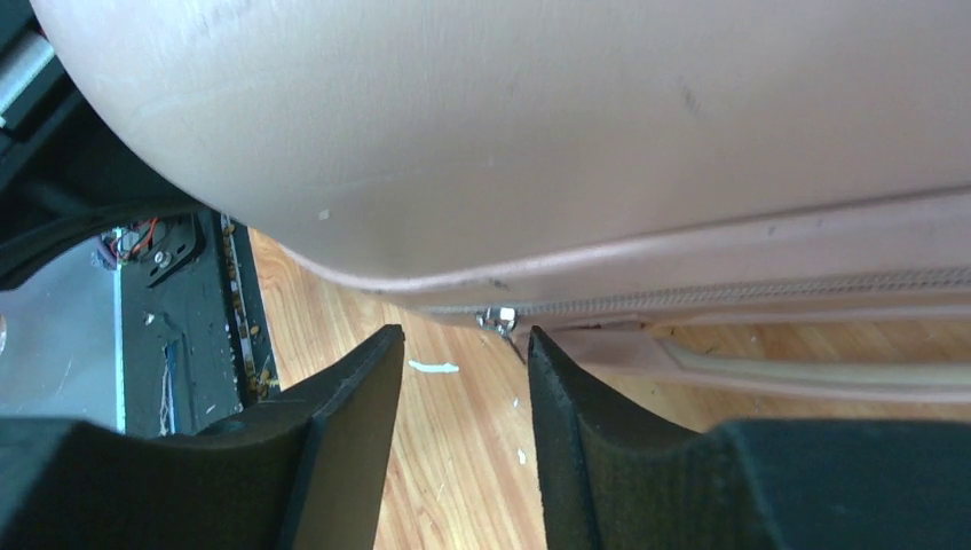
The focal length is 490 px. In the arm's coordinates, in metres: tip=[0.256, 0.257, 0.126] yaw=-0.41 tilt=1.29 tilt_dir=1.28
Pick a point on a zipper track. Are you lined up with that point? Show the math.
Zipper track: at (948, 277)
Going straight down, the gripper lands at: (461, 337)
Offset right in the picture ≈ 0.110 m
Offset up in the picture ≈ -0.007 m (measured in the arm's xy plane; from this camera angle, the point appears above the landing spot)
Picture right, in the arm's axes = (cos(yaw), sin(yaw)) = (cos(-0.41), sin(-0.41)) = (0.917, -0.399)
Picture up, in the arm's axes = (-sin(yaw), cos(yaw)) = (0.399, 0.917)
Move = offset right × picture right + offset up × picture up = 0.110 × (0.917, -0.399) + (-0.007) × (0.399, 0.917) = (0.098, -0.050) m
New position = tip + move = (0.256, 0.257) + (0.098, -0.050) = (0.354, 0.207) m
Length of the move = √(0.098² + (-0.050)²) = 0.110 m
Lined up (within 0.02 m)? 0.110 ≥ 0.02, so no
